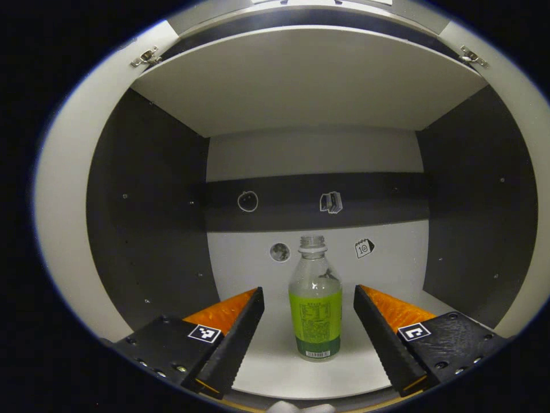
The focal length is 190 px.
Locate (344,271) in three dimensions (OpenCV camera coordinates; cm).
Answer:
(13.4, 14.9, 33.2)

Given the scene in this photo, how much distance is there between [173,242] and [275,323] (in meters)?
0.26

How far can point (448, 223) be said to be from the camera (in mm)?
226

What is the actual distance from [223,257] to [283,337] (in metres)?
0.22

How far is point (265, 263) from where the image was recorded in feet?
1.18

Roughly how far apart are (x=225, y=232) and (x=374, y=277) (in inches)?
12.98

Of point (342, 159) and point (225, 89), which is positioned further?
point (342, 159)

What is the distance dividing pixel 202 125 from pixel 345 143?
11.39 inches

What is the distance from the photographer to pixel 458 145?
0.17 m

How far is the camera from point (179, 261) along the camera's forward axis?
273 mm

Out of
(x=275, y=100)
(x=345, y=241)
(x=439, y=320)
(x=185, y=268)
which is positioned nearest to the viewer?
(x=439, y=320)

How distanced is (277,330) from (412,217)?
37.8 centimetres

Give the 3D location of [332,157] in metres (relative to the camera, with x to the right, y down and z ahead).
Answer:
(0.110, -0.111, 0.341)

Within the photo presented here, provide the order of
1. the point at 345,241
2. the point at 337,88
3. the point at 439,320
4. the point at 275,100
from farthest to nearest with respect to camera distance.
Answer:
1. the point at 345,241
2. the point at 275,100
3. the point at 337,88
4. the point at 439,320

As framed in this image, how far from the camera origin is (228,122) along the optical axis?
31.4 cm

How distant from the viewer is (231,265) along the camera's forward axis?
37.1 centimetres

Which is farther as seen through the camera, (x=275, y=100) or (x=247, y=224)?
(x=247, y=224)

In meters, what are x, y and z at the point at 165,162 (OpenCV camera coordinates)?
(-0.181, -0.078, 0.254)

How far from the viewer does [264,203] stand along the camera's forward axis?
1.183ft

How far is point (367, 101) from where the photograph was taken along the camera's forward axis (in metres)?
0.23

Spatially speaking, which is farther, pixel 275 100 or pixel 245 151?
pixel 245 151

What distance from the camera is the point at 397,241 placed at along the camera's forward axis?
0.31 m

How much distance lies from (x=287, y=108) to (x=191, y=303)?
422 millimetres
